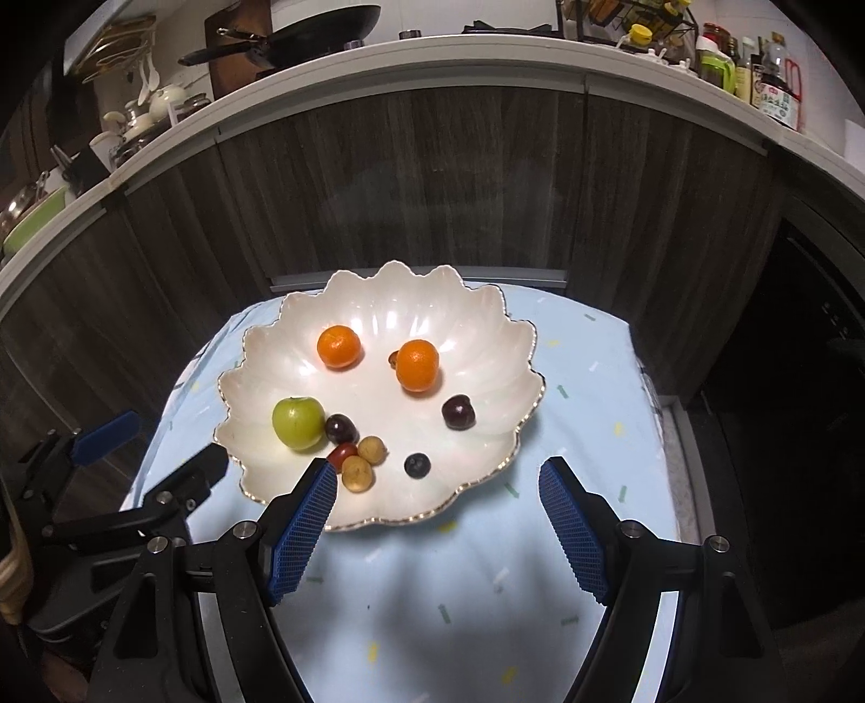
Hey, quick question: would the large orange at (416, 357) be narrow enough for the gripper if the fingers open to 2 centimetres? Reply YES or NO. NO
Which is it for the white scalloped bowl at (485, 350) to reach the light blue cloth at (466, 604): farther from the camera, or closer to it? Closer
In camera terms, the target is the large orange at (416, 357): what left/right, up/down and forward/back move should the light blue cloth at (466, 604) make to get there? Left by 3.9 centimetres, up by 17.5 centimetres, forward by 9.2 centimetres
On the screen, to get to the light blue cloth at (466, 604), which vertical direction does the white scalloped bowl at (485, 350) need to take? Down
